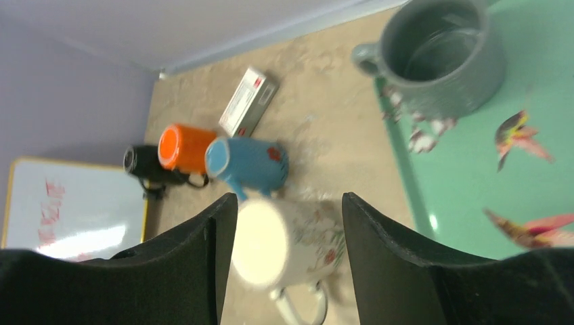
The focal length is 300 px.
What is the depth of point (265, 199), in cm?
32.1
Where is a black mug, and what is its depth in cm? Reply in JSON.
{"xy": [142, 166], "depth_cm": 55.1}
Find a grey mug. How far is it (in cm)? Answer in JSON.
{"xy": [435, 55], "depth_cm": 31.4}
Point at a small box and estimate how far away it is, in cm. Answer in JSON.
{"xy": [256, 91], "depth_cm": 47.1}
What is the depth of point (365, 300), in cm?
10.3
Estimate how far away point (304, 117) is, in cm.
44.3
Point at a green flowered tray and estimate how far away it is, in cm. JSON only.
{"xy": [455, 182], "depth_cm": 29.8}
